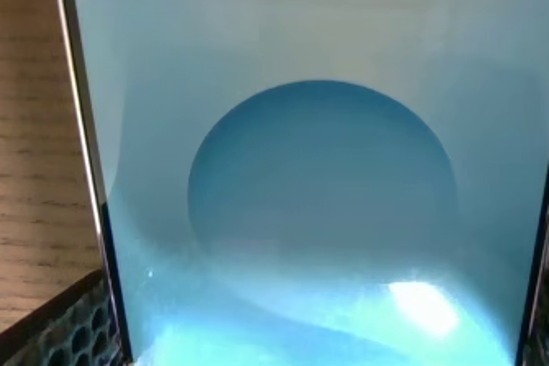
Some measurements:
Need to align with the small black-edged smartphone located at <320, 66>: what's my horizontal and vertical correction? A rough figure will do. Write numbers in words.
Right: two millimetres, up: forty-six millimetres
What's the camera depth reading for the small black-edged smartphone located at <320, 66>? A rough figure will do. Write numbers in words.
Seventy-four millimetres
